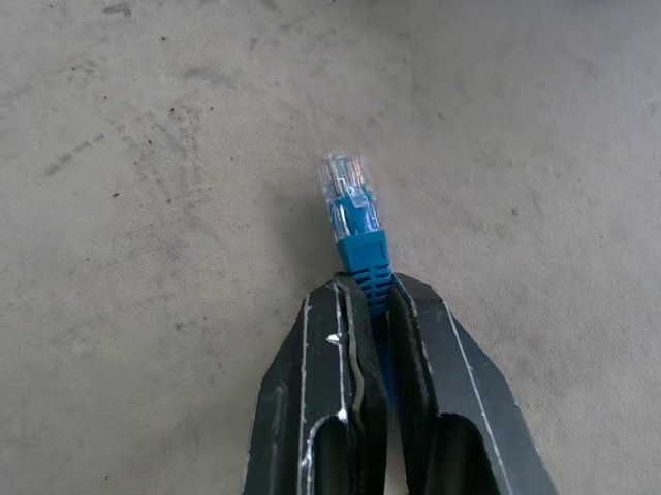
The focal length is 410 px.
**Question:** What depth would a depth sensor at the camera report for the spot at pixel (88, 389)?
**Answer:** The spot at pixel (88, 389) sits about 0.093 metres away.

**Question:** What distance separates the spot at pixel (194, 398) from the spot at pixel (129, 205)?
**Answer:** Close to 0.052 metres.

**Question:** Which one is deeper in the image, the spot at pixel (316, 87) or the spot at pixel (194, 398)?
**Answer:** My answer is the spot at pixel (316, 87).

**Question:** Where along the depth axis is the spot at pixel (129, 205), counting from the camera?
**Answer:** Roughly 0.105 metres from the viewpoint.

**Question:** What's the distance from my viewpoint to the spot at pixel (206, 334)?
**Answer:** It's roughly 0.098 metres from the lens.

